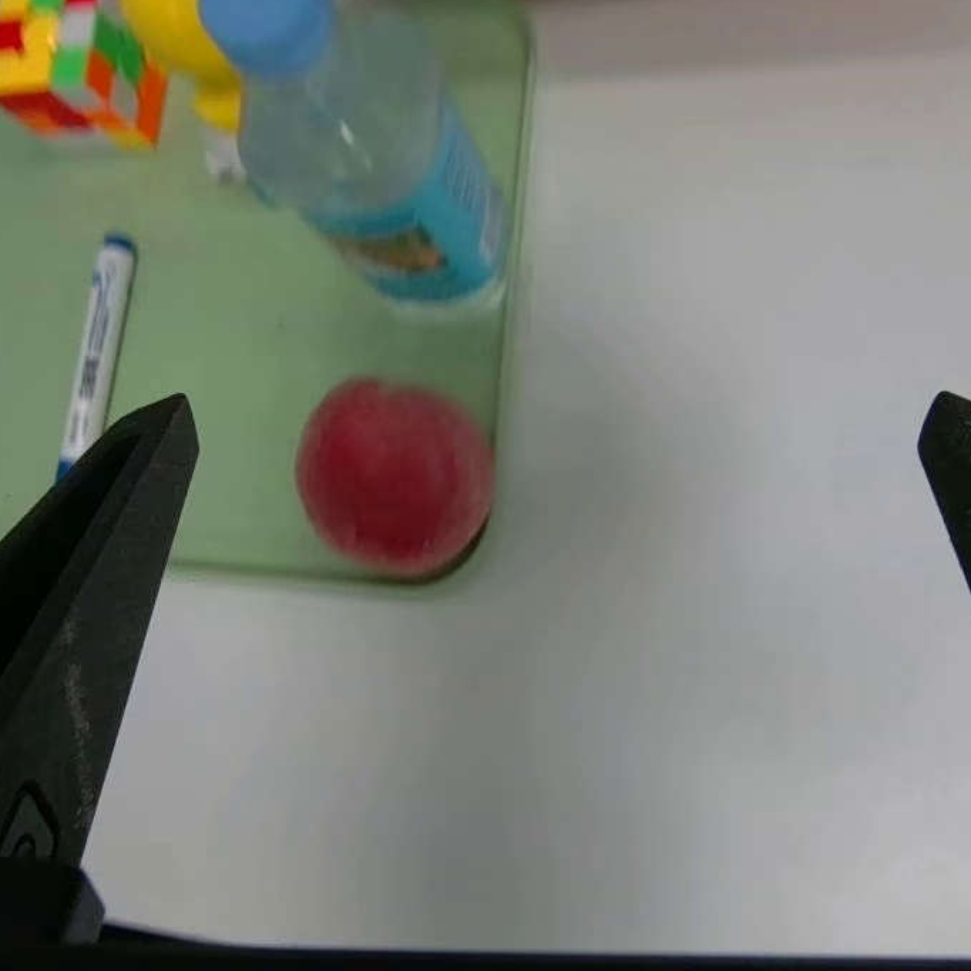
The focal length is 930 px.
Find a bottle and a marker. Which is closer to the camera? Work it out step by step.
Bottle: pixel (358, 147), depth ~ 25.4 cm
Marker: pixel (110, 282), depth ~ 40.8 cm
Compare the depths: 25.4 < 40.8
Closer to the camera: bottle
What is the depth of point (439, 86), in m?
0.265
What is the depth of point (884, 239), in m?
0.347
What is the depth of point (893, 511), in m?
0.325
